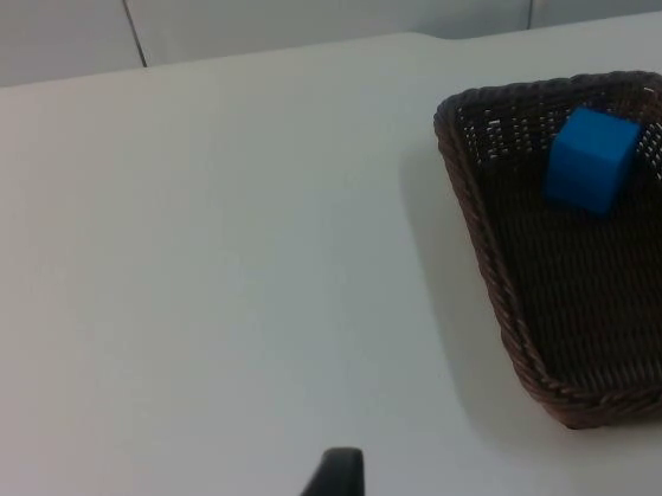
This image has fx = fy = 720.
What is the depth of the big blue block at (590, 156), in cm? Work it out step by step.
Actual size ≈ 6.8 cm
Opposite edges: (576, 205), (604, 114)
Apparent size = √((604 - 576)² + (205 - 114)²) = 95 px
Distance from the camera = focal length × actual size / apparent size = 720 × 6.8 / 95 = 51.5 cm
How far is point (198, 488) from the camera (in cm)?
42.8
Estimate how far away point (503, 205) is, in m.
0.56
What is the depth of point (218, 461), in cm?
43.9
